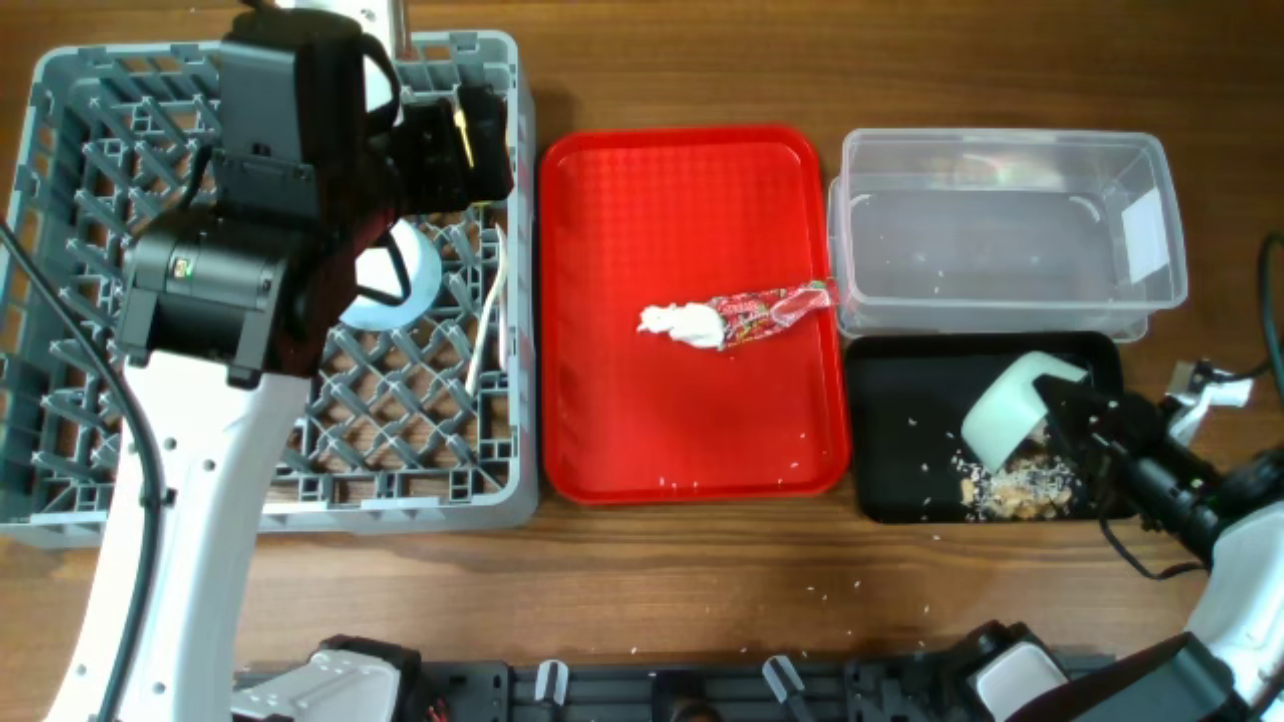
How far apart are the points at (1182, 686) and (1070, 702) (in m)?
0.06
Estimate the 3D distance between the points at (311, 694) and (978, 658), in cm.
49.4
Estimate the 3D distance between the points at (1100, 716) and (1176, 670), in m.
0.04
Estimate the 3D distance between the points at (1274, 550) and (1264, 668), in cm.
10.3
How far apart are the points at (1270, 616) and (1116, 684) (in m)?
0.10
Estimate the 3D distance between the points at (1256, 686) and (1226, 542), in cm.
15.7
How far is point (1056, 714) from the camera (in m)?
0.46
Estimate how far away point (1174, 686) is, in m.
0.42
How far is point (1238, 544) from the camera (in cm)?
55.2
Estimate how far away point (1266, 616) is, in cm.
46.9
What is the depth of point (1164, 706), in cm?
42.1
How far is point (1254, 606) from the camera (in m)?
0.48
